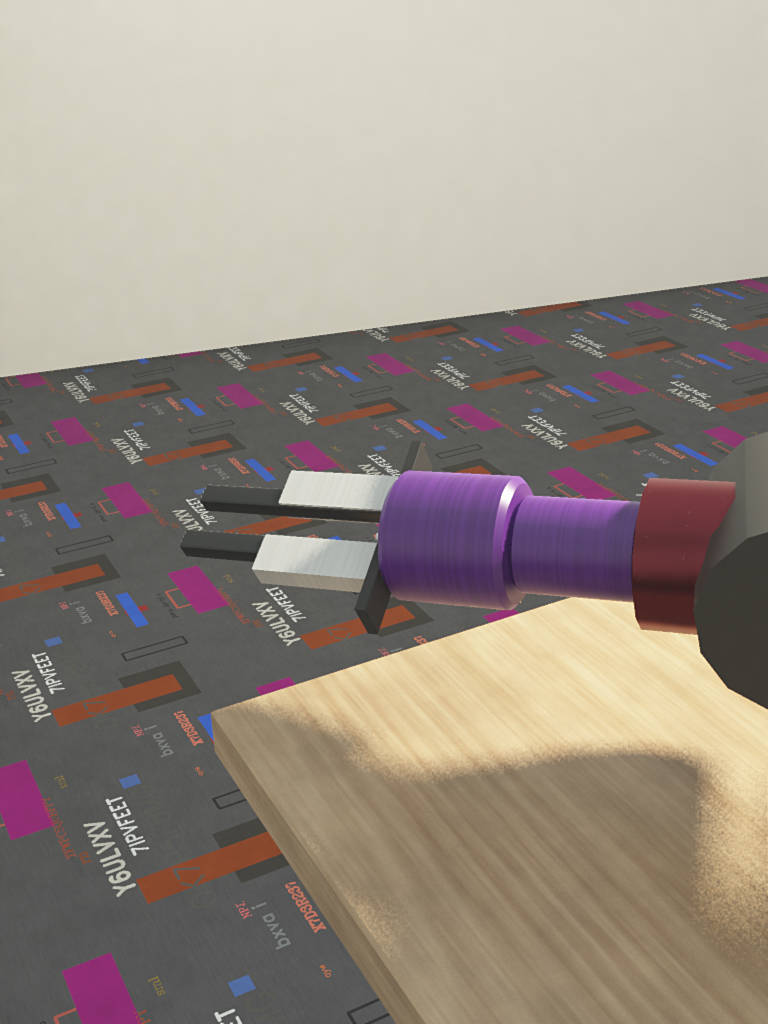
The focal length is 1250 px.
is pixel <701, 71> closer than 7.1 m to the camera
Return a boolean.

True

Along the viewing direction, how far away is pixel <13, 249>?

2.95 m.

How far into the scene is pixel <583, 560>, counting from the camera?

0.58 m.

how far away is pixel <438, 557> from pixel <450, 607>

1.46 m.

